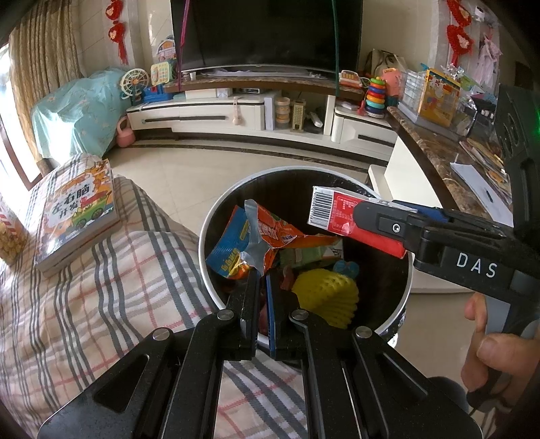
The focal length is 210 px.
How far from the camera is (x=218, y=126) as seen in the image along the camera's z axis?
1.231 meters

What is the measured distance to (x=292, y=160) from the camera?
3.833 ft

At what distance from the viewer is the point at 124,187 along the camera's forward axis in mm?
277

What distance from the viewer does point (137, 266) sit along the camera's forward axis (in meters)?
0.176

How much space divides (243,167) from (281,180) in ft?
3.114

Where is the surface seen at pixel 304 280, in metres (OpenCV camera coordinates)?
(0.048, 0.062, 0.215)

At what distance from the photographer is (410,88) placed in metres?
0.536

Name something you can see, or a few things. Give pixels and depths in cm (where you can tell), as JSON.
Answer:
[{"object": "plaid cloth", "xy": [101, 287], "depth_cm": 15.8}, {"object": "marble counter", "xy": [439, 159]}, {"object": "round black-lined trash bin", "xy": [207, 233], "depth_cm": 18.2}, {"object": "yellow foam net", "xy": [324, 297]}]

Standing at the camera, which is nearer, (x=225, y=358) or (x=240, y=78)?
(x=225, y=358)

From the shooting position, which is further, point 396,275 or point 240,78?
point 240,78

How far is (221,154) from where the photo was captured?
124.9 centimetres

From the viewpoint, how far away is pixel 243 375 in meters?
0.116

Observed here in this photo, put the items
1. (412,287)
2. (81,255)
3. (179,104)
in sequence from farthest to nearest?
1. (179,104)
2. (412,287)
3. (81,255)

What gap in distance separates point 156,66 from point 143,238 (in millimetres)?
1663

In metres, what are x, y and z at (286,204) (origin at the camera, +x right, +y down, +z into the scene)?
(0.032, -0.022, 0.256)

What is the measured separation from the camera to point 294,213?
26.3cm

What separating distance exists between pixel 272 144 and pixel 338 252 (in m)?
1.136

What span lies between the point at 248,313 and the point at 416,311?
2.556ft
